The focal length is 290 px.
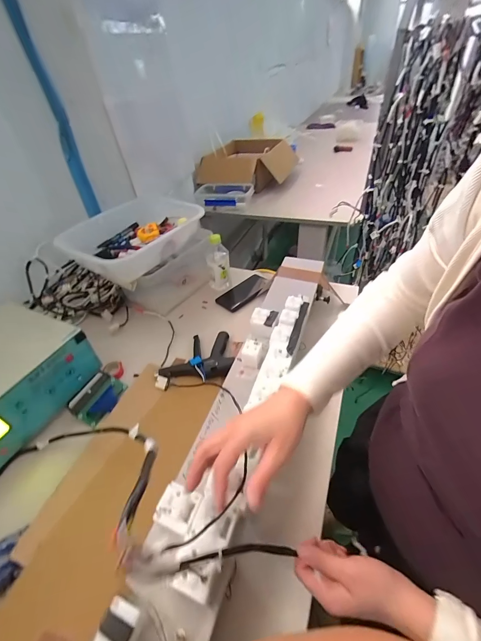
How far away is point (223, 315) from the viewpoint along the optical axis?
0.792m

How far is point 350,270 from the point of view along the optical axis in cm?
129.7

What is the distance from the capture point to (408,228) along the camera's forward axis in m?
1.029

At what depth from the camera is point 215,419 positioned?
0.481 metres

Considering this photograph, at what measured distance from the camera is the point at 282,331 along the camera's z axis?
0.553 meters

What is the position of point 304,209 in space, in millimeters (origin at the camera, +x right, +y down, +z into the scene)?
(385, -671, 1754)

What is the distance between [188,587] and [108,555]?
18.8cm

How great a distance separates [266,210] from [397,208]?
0.654 m

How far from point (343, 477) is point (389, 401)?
26.5 cm

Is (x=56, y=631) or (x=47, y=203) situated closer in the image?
(x=56, y=631)

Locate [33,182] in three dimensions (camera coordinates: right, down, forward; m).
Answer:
(-0.703, -0.468, 0.982)

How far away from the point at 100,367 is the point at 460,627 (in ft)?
2.226

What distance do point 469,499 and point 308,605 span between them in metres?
0.261

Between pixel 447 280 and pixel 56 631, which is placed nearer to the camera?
pixel 447 280

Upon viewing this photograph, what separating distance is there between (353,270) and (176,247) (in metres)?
0.865

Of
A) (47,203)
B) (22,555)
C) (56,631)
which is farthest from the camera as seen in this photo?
(47,203)

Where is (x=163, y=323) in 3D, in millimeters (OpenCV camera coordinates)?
(-211, 9, 789)

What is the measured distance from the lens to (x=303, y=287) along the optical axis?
2.406ft

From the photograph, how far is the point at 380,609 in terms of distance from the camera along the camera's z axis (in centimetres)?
29.3

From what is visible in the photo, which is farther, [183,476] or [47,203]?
[47,203]

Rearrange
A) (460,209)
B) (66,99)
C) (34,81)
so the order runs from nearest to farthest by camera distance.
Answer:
(460,209) < (34,81) < (66,99)

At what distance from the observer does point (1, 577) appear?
1.301 feet

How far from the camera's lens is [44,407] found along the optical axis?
1.823 feet
